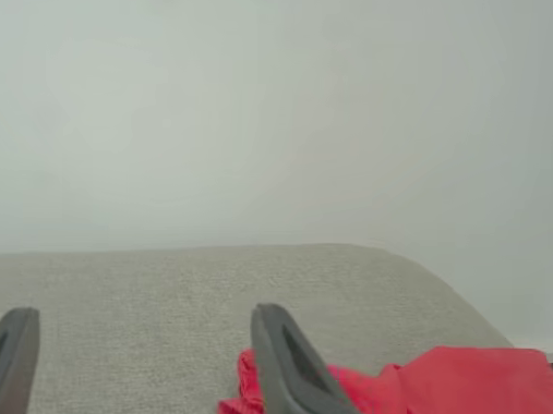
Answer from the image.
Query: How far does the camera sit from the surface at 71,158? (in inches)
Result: Around 19 in.
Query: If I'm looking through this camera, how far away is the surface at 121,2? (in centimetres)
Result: Around 44 cm.
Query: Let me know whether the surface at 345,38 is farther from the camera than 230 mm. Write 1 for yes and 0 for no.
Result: 1
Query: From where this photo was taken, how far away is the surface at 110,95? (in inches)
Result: Around 18 in.
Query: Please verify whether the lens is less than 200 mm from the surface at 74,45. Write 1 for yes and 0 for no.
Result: 0
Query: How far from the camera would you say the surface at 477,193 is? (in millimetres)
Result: Around 632 mm.
